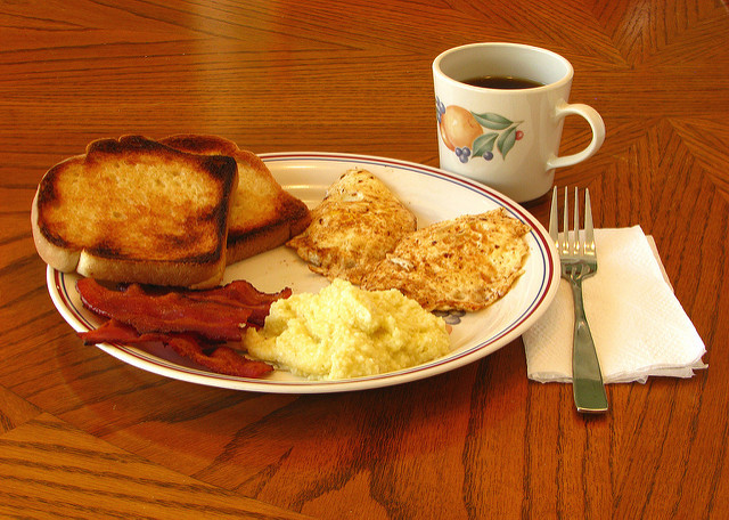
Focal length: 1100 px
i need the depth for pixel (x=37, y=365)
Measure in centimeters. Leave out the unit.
55.8
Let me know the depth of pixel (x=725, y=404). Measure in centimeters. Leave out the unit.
52.5
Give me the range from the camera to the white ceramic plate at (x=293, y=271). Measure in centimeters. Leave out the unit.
64.8
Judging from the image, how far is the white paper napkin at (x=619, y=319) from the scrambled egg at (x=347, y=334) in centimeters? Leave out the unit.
15.0
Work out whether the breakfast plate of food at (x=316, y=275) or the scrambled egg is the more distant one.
breakfast plate of food
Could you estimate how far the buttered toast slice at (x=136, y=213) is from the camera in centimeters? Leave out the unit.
63.5
